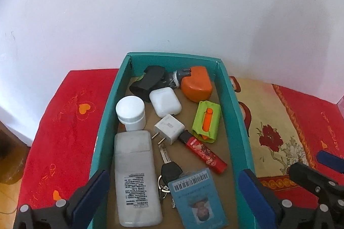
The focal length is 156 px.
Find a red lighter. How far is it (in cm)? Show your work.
Position in the image: (205, 155)
Opposite edges: (181, 133), (223, 171)
Size in pixels = sqrt((223 - 181)^2 + (171 - 133)^2) = 57 px
Real size ≈ 8.3 cm
Depth = focal length * real size / size in pixels = 156 * 8.3 / 57 = 22.7 cm
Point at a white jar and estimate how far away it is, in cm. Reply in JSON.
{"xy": [130, 112], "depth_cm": 20.7}
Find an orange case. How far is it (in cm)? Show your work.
Position in the image: (196, 83)
Opposite edges: (181, 90), (210, 79)
Size in pixels = sqrt((210 - 181)^2 + (90 - 79)^2) = 31 px
Real size ≈ 5.5 cm
Depth = focal length * real size / size in pixels = 156 * 5.5 / 31 = 27.7 cm
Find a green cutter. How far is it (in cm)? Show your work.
Position in the image: (207, 117)
Opposite edges: (194, 119), (218, 123)
Size in pixels = sqrt((218 - 194)^2 + (123 - 119)^2) = 24 px
Real size ≈ 3.9 cm
Depth = focal length * real size / size in pixels = 156 * 3.9 / 24 = 25.3 cm
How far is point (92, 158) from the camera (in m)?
0.161
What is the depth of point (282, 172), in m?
0.215
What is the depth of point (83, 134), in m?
0.239
